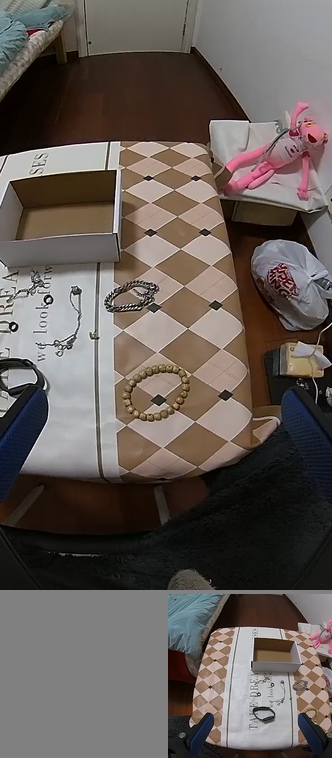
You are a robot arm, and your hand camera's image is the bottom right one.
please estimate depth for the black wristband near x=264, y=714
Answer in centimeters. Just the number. 33.2
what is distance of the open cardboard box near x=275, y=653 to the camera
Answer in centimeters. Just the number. 44.2
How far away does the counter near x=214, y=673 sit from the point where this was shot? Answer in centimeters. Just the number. 40.4
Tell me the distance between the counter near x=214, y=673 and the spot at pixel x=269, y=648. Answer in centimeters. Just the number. 26.0
